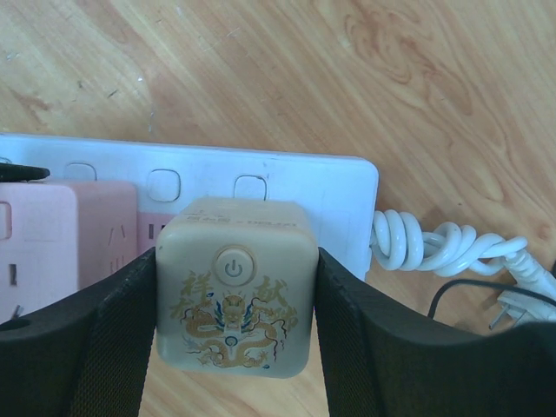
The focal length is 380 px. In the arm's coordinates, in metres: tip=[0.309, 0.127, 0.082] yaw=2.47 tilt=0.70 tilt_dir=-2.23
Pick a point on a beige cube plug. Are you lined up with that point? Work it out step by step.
Beige cube plug: pixel (235, 247)
Where the gripper would land if lowered vertically: (237, 255)
Gap right in the picture ~ 0.001 m
Gap up in the picture ~ 0.011 m
Picture right, in the arm's axes = (cos(yaw), sin(yaw)) = (cos(2.47), sin(2.47)) = (-0.783, 0.622)
Picture up, in the arm's axes = (-sin(yaw), cos(yaw)) = (-0.622, -0.783)
Move = gap right * picture right + gap up * picture up = 0.001 * (-0.783, 0.622) + 0.011 * (-0.622, -0.783) = (-0.008, -0.008) m
Target = tip + move = (0.309, 0.127) + (-0.008, -0.008) = (0.301, 0.119) m
Distance to move = sqrt((-0.008)**2 + (-0.008)**2) = 0.011 m
Lined up (within 0.02 m)? 0.011 < 0.02, so yes
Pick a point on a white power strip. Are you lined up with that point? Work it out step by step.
White power strip: pixel (177, 173)
Where the gripper would land if lowered vertically: (237, 255)
Gap right in the picture ~ -0.030 m
Gap up in the picture ~ 0.030 m
Picture right, in the arm's axes = (cos(yaw), sin(yaw)) = (cos(2.47), sin(2.47)) = (-0.783, 0.622)
Picture up, in the arm's axes = (-sin(yaw), cos(yaw)) = (-0.622, -0.783)
Move = gap right * picture right + gap up * picture up = -0.030 * (-0.783, 0.622) + 0.030 * (-0.622, -0.783) = (0.005, -0.042) m
Target = tip + move = (0.309, 0.127) + (0.005, -0.042) = (0.314, 0.085) m
Distance to move = sqrt(0.005**2 + (-0.042)**2) = 0.042 m
Lined up (within 0.02 m)? 0.042 >= 0.02, so no
